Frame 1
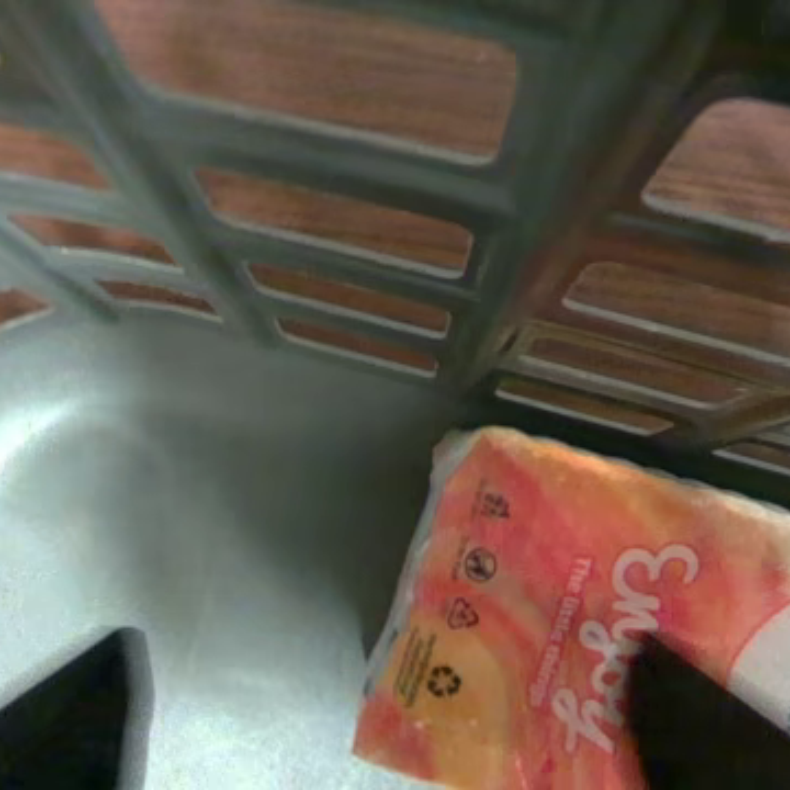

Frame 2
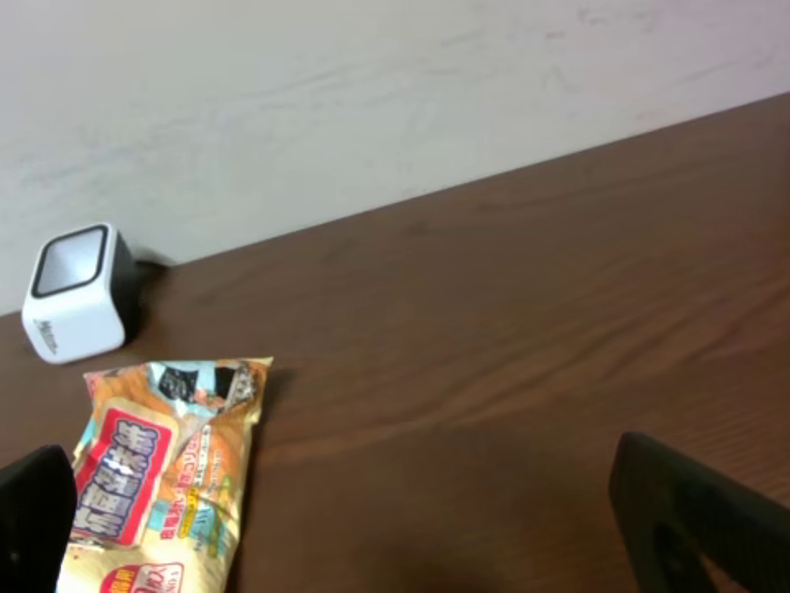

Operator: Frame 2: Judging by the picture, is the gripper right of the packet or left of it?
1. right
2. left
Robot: 1
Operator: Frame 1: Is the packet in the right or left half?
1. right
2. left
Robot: 1
